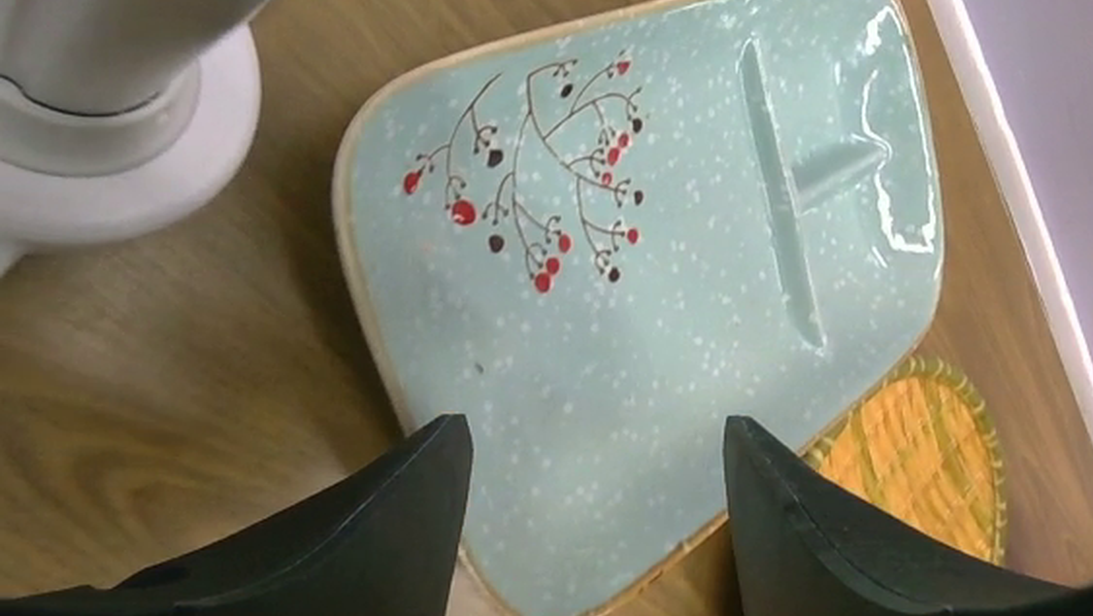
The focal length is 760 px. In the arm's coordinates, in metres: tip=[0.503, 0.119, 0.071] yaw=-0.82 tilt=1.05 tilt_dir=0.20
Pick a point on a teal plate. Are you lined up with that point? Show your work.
Teal plate: pixel (645, 224)
Going straight down, the gripper lands at: (492, 417)
Error right in the picture ≈ 0.050 m
Error up in the picture ≈ 0.048 m
Picture right, in the arm's axes = (cos(yaw), sin(yaw)) = (cos(-0.82), sin(-0.82)) = (0.682, -0.731)
Picture up, in the arm's axes = (-sin(yaw), cos(yaw)) = (0.731, 0.682)
Move = error right × picture right + error up × picture up = 0.050 × (0.682, -0.731) + 0.048 × (0.731, 0.682) = (0.069, -0.004) m
Goal = tip + move = (0.503, 0.119) + (0.069, -0.004) = (0.572, 0.115) m
Distance to move = √(0.069² + (-0.004)²) = 0.069 m
Lined up (within 0.02 m)? 0.069 ≥ 0.02, so no
